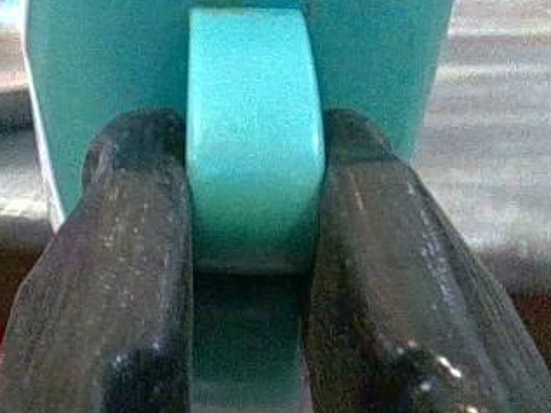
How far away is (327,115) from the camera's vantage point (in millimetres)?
92

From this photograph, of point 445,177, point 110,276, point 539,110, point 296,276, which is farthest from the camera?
point 539,110

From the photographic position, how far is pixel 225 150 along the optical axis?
0.07m

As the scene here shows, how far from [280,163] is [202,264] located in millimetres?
15

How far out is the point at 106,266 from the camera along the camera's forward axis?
0.203 ft

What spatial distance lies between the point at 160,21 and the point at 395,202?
0.04 metres

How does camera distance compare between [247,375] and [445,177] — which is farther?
[445,177]

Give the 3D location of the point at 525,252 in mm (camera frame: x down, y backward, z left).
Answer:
(15, -259, -85)

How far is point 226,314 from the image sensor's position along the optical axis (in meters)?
0.09

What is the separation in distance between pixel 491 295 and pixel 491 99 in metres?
0.31

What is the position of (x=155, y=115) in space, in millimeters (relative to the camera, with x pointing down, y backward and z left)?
(-12, -89, 15)

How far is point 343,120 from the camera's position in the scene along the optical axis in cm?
9.0

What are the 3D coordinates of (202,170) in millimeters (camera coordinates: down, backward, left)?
(-4, -73, 8)

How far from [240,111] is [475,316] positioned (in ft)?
0.10

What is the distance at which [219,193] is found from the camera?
0.240ft

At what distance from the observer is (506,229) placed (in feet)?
0.87

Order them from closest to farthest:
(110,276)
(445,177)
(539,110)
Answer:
(110,276) → (445,177) → (539,110)

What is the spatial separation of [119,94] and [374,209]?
0.05m

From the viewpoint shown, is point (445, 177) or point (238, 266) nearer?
point (238, 266)

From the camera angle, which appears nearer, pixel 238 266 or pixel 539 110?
pixel 238 266

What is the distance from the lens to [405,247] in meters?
0.07

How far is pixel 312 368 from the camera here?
7.9 centimetres
